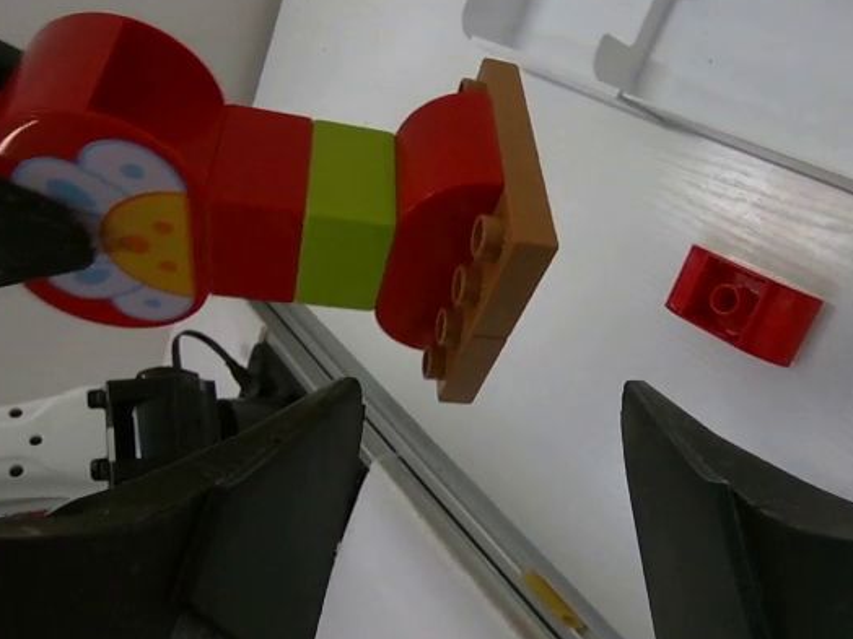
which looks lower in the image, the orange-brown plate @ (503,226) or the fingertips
The fingertips
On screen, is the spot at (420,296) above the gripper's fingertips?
Yes
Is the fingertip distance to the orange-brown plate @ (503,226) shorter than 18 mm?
No
